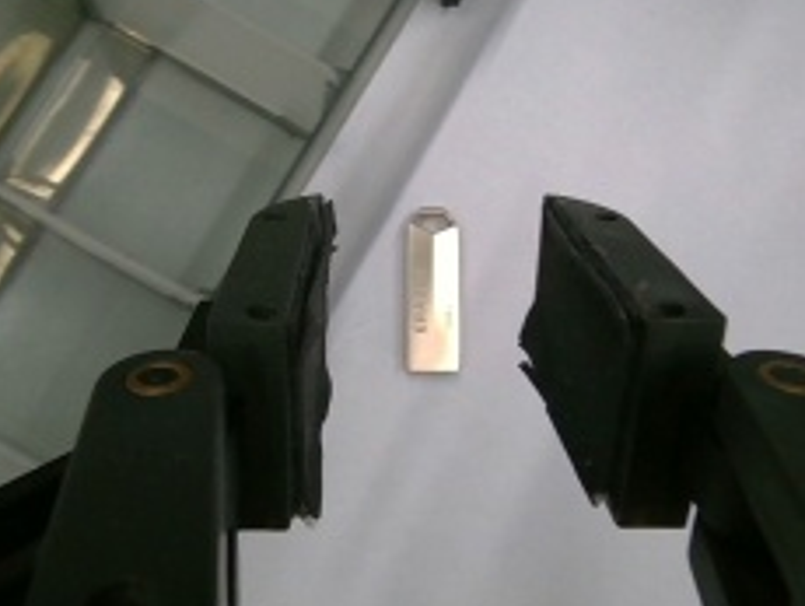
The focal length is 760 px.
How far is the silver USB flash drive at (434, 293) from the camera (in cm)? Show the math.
Real span: about 3.8 cm
Edges: (434, 208), (434, 369)
Span in pixels = 369 - 208 = 161 px
Depth = focal length * real span / span in pixels = 760 * 3.8 / 161 = 17.9 cm
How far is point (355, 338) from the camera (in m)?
0.18
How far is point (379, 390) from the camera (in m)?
0.18
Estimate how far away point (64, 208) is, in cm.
17.5
